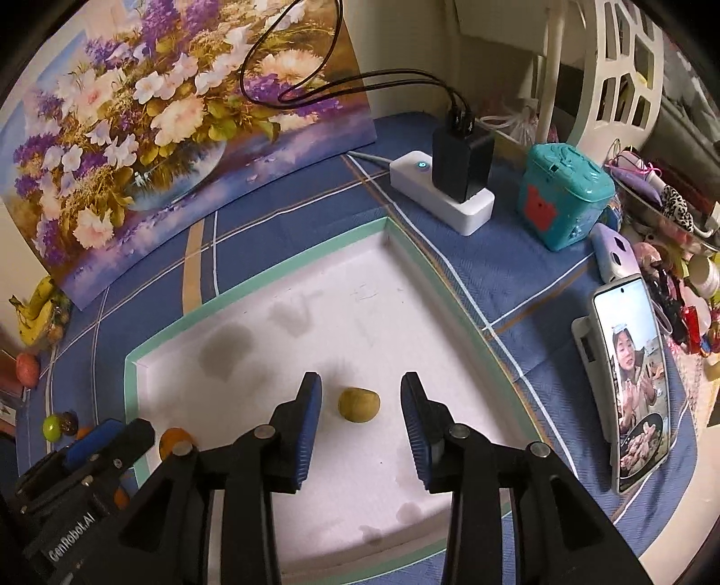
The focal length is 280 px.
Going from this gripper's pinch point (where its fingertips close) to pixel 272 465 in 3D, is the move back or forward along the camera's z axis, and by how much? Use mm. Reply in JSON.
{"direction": "back", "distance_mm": 63}

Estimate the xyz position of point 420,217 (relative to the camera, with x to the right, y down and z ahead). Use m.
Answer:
(0.063, -0.093, 0.265)

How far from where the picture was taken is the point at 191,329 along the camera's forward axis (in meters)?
0.221

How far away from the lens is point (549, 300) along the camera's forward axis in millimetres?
199

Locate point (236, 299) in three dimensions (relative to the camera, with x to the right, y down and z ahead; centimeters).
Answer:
(-10.5, -0.8, 22.1)

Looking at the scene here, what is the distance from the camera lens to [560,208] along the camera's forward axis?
183 mm

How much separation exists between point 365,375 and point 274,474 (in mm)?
133

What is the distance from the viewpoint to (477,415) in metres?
0.167

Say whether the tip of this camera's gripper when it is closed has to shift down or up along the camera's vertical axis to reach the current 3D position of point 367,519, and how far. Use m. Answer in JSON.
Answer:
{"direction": "down", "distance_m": 0.104}

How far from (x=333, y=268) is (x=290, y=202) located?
12.8 cm

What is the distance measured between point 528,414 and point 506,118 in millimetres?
438

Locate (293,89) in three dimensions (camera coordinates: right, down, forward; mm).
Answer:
(-81, -275, 257)

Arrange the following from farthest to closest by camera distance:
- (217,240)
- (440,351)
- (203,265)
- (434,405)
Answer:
(217,240), (203,265), (440,351), (434,405)

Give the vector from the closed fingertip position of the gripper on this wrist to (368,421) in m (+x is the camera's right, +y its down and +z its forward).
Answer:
(0.006, 0.040, 0.048)

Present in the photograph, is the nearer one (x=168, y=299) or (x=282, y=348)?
(x=282, y=348)

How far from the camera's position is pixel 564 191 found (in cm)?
16.8

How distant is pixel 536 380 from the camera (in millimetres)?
172

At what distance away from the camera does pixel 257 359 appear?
0.693 feet

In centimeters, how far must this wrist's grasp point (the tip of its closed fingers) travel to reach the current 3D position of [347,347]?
7.7

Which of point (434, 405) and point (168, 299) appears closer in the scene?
point (434, 405)

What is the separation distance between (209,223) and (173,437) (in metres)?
0.271

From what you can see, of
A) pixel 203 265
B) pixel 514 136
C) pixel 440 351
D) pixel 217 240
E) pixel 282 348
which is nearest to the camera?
pixel 440 351

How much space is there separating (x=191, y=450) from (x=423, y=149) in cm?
39.9

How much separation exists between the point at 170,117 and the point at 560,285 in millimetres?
469

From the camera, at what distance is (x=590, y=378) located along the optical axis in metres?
0.159

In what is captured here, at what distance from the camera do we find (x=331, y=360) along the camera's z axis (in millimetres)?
202

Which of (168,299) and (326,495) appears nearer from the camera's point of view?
(326,495)
